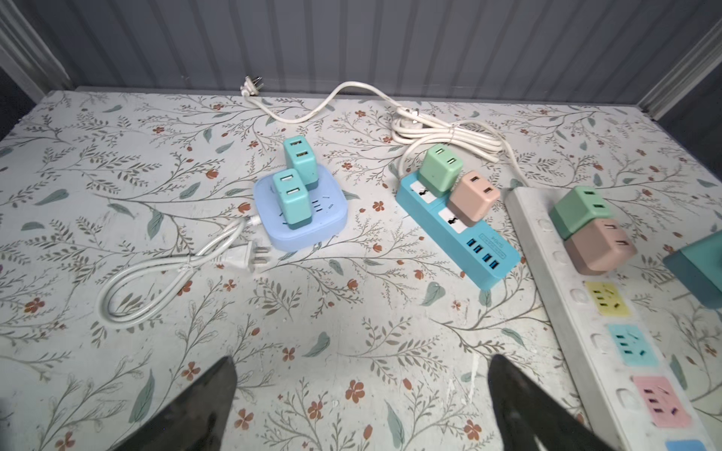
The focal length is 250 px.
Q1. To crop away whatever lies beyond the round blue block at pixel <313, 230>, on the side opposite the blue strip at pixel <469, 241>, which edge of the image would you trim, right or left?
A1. Left.

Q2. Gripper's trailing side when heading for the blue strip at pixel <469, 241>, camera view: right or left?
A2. Left.

